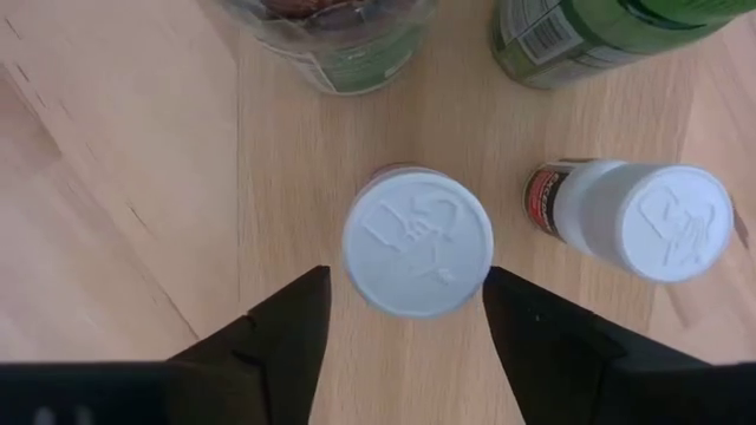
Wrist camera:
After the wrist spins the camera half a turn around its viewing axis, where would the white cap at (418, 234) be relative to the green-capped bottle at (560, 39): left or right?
right
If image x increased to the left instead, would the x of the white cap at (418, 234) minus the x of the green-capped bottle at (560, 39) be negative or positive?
positive
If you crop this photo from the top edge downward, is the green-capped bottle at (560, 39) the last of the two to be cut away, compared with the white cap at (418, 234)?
no
